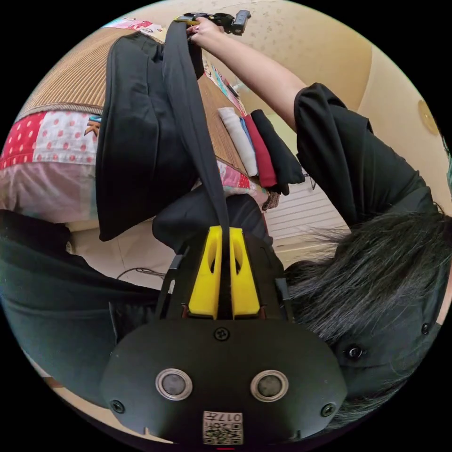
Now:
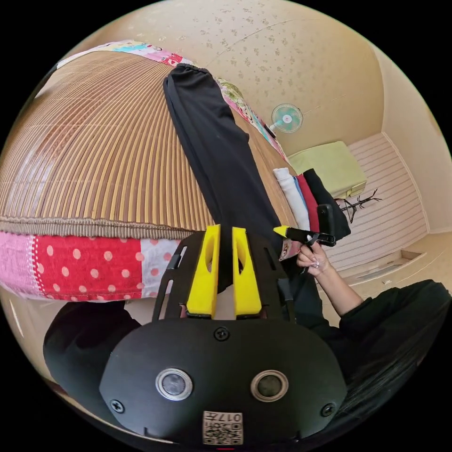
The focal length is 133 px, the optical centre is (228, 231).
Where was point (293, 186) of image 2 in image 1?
[238, 125]
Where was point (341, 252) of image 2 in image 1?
[301, 218]
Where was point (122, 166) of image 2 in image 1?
out of view
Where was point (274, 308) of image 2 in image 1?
on the gripper
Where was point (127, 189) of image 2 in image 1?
out of view
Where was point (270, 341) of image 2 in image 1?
on the gripper
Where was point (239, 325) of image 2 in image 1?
on the gripper
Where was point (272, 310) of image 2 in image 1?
on the gripper
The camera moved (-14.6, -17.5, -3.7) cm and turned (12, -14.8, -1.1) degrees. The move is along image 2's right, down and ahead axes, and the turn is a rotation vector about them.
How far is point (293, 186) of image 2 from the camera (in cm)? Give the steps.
Same point in image 1: (238, 125)
Lens distortion: too large to triangulate
Estimated depth ≈ 66.8 cm
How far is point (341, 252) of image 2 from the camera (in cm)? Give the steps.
Same point in image 1: (301, 218)
Lens distortion: too large to triangulate
Estimated depth ≈ 217.5 cm
